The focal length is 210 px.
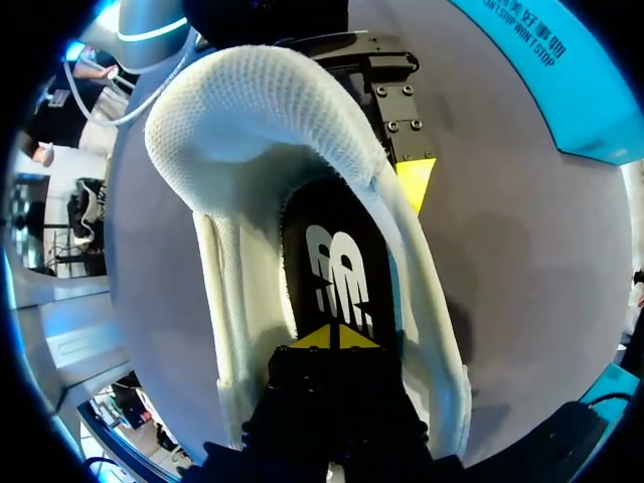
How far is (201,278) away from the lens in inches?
6.12

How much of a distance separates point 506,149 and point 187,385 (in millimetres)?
408

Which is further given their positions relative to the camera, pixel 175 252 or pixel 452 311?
pixel 175 252

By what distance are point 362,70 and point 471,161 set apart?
0.330 ft

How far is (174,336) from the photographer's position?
0.165 m

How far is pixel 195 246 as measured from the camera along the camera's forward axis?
0.511ft

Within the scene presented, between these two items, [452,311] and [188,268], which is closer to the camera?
[452,311]

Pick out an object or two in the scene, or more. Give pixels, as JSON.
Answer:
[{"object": "dark insole", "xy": [337, 267]}]

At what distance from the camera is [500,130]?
0.388 feet

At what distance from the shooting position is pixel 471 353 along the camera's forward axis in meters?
0.126

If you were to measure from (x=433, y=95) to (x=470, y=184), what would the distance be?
0.081 m

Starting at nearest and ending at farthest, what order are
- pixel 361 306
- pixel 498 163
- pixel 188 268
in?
pixel 361 306 < pixel 498 163 < pixel 188 268

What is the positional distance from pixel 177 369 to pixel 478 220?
33.7 cm

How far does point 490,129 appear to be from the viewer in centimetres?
12.0

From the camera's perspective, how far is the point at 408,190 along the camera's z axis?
9.0 centimetres

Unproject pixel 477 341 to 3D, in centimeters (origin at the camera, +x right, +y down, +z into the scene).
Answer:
(10.9, 7.3, 12.5)

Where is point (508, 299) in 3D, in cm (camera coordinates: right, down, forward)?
(13.5, 4.1, 12.1)

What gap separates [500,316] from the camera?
12.3 cm
